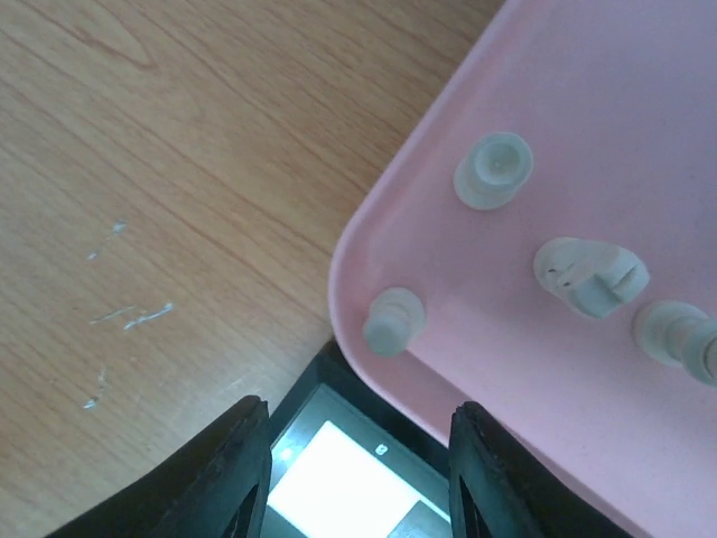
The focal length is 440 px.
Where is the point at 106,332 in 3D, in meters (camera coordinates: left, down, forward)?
(0.088, 0.022, 0.152)

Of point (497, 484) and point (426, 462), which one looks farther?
point (426, 462)

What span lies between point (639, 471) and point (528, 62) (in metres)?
0.116

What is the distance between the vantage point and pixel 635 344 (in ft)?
0.387

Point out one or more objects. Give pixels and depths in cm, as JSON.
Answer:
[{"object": "pink tray", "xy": [627, 101], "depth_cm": 11.3}]

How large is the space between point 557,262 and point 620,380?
4.5 cm

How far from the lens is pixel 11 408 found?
0.163 metres

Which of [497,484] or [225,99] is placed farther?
[225,99]

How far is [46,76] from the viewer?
147 millimetres

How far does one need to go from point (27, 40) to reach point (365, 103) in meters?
0.120

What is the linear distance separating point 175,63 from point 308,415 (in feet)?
0.382

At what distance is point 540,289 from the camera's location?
0.399ft

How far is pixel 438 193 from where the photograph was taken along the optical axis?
4.90 inches

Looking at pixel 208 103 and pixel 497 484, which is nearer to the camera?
pixel 497 484

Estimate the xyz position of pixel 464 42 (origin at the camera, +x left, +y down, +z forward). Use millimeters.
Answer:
(-29, -63, 122)

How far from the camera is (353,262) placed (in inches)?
4.86

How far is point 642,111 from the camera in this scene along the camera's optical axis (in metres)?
0.113

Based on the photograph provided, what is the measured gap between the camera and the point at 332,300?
0.395 ft
